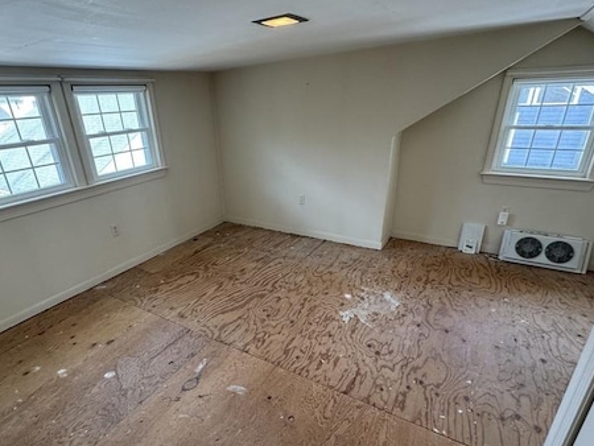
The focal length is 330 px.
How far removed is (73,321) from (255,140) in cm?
286

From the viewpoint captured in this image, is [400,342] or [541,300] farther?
[541,300]

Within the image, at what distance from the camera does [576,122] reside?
11.0 ft

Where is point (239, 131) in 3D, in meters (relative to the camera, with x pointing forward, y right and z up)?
(4.32, -0.77, 1.17)

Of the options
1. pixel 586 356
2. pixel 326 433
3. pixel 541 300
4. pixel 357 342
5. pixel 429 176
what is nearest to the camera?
pixel 586 356

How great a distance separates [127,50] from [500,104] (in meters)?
3.28

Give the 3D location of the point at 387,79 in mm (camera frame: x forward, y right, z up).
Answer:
(3436, 849, 1371)

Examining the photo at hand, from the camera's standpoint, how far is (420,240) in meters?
4.16

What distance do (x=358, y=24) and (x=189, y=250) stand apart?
114 inches

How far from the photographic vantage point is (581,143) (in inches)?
132

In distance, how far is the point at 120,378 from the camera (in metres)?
2.02

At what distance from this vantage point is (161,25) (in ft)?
5.30

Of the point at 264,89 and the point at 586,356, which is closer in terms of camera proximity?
the point at 586,356

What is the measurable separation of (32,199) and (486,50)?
3949mm

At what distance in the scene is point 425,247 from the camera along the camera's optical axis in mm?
4025

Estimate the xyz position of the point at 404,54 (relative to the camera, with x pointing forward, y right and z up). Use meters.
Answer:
(3.31, 0.97, 1.54)

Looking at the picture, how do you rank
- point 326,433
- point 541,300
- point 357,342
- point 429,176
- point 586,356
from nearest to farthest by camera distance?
point 586,356 < point 326,433 < point 357,342 < point 541,300 < point 429,176

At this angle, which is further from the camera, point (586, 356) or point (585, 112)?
point (585, 112)

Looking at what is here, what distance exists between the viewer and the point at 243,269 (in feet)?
11.4

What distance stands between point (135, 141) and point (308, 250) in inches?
89.5

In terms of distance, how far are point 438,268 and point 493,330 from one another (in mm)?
994

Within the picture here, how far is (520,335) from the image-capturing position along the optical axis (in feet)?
8.41

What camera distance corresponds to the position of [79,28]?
4.88ft
